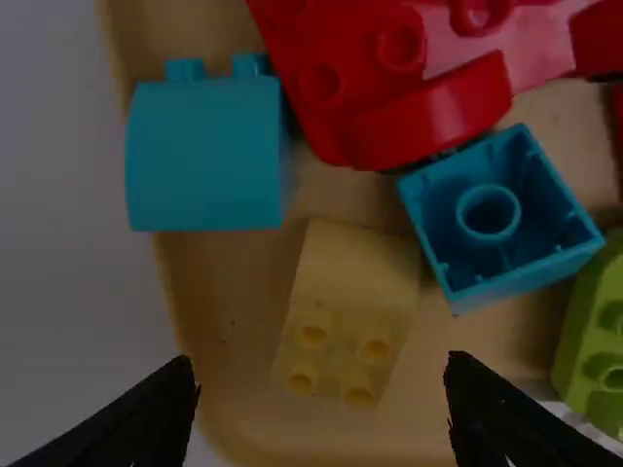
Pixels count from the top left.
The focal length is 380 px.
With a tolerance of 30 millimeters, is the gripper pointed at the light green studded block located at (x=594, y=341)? no
